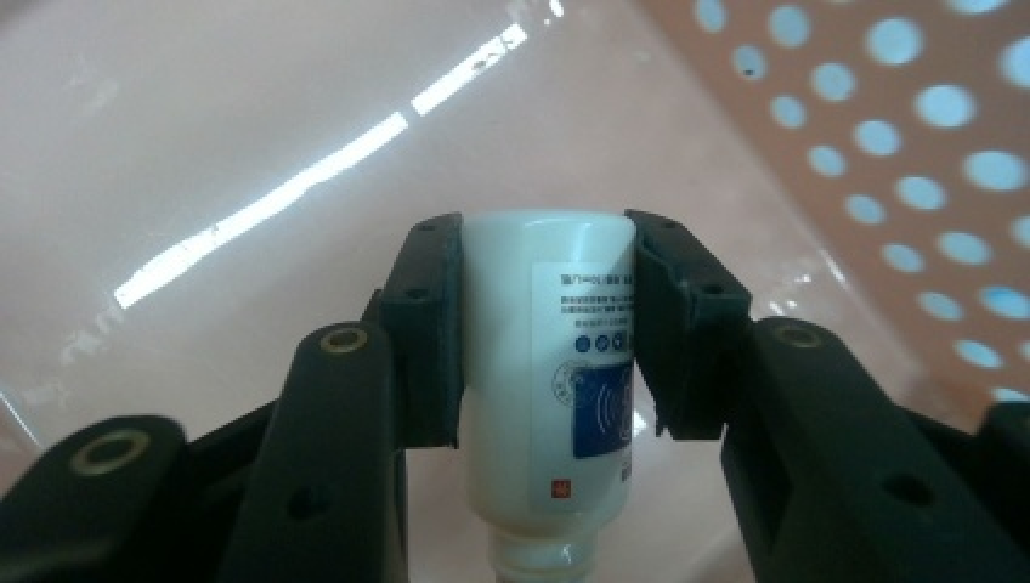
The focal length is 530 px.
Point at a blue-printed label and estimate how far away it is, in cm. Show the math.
Pixel: (550, 389)
Endpoints: (581, 263), (581, 508)
Size in pixels = 508 − 263 = 245 px
Real size ≈ 4.4 cm
Distance from the camera = focal length × real size / size in pixels = 530 × 4.4 / 245 = 9.5 cm
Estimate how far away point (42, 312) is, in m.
0.132
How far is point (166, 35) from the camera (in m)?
0.137
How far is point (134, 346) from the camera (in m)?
0.134
